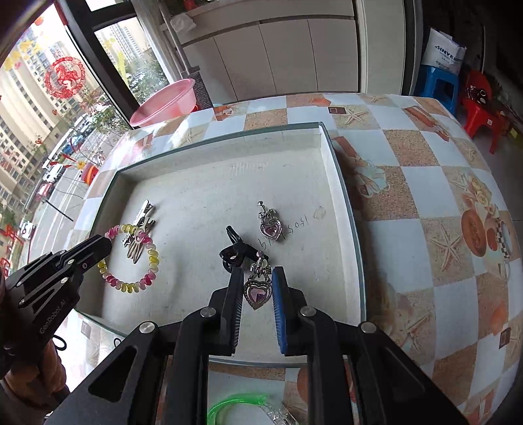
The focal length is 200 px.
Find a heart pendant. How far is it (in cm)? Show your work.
Location: (257, 293)
Edges: (248, 279), (265, 302)
Size in pixels = √((265 - 248)² + (302 - 279)²) = 29 px
True size ≈ 1.8 cm
Depth = focal length · true size / size in pixels = 200 · 1.8 / 29 = 12.4 cm
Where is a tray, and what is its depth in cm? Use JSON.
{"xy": [202, 188], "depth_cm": 21.8}
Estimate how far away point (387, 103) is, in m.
0.229
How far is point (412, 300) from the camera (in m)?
0.115
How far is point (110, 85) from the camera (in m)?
0.650
